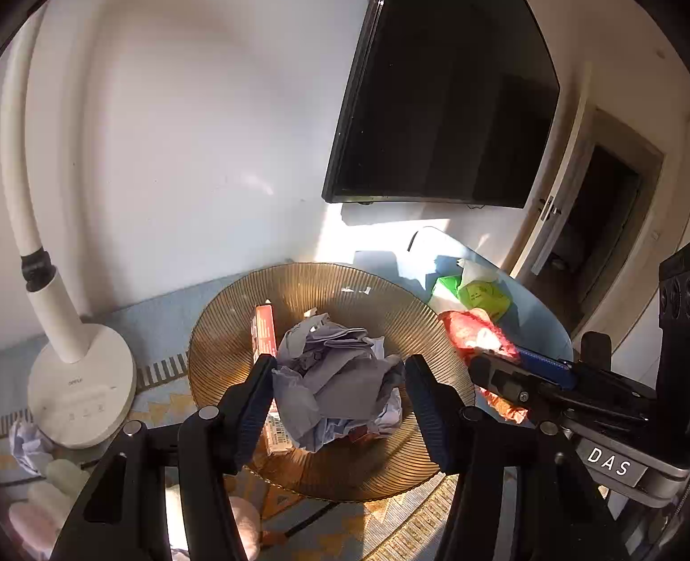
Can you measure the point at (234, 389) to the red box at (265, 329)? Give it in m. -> 0.166 metres
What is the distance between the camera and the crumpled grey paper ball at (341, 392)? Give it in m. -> 0.117 metres
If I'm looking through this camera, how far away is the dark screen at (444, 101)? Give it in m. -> 0.292 metres
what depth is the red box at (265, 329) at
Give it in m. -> 0.251 metres
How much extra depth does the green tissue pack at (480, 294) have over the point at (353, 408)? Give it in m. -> 0.279 metres
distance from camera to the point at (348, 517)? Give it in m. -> 0.168 metres
